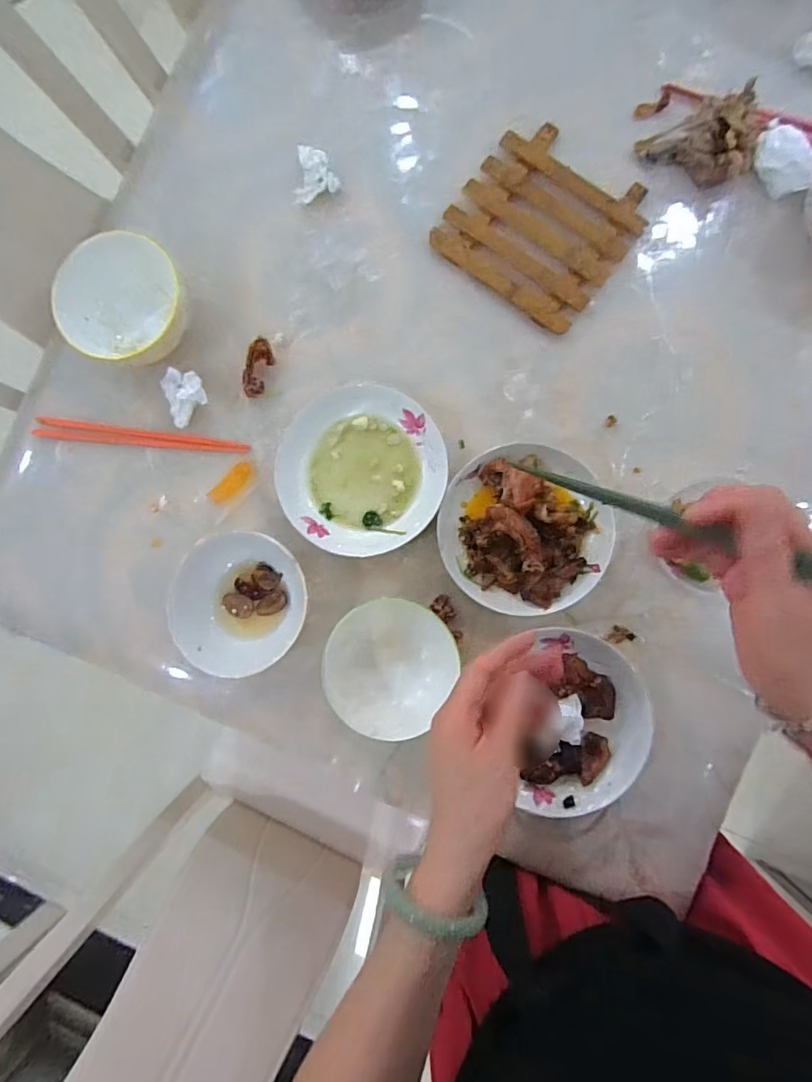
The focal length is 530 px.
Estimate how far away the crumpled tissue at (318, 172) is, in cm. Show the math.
Edges: (308, 145), (308, 206)
True size ≈ 6.6 cm
Size in the image = 206 − 145 = 61 px
Distance from the camera = focal length × true size ÷ size in the image = 530 × 6.6 ÷ 61 = 57.3 cm
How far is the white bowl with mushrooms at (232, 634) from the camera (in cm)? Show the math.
Edges: (236, 532), (236, 679)
True size ≈ 14.6 cm
Size in the image = 679 − 532 = 147 px
Distance from the camera = focal length × true size ÷ size in the image = 530 × 14.6 ÷ 147 = 52.6 cm
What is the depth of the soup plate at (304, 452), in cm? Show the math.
Edges: (273, 470), (448, 470)
True size ≈ 17.9 cm
Size in the image = 448 − 273 = 175 px
Distance from the camera = focal length × true size ÷ size in the image = 530 × 17.9 ÷ 175 = 54.2 cm
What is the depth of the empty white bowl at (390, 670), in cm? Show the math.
Edges: (390, 597), (390, 742)
True size ≈ 13.9 cm
Size in the image = 742 − 597 = 145 px
Distance from the camera = focal length × true size ÷ size in the image = 530 × 13.9 ÷ 145 = 50.8 cm
